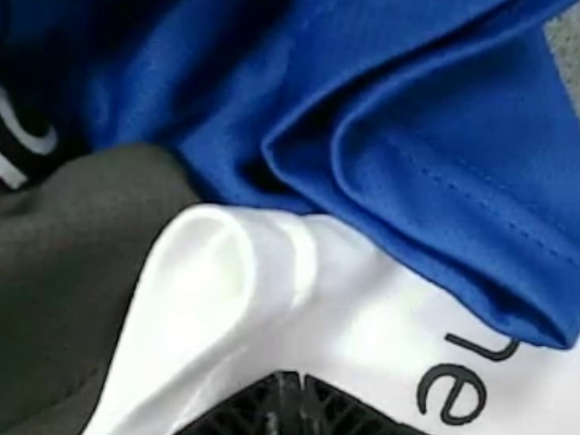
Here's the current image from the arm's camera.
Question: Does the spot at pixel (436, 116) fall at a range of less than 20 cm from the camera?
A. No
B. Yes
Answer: B

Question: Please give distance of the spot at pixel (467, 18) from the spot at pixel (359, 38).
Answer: 1.6 cm.

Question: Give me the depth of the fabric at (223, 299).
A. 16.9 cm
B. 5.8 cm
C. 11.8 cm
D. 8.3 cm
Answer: C

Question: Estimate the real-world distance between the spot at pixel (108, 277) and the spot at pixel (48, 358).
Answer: 1.7 cm.

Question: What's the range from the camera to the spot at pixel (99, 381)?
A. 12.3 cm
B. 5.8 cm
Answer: A

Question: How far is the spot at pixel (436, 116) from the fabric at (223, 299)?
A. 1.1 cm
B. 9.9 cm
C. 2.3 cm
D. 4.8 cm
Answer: D

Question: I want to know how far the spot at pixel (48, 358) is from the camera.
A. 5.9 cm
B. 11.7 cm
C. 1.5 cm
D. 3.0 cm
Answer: B

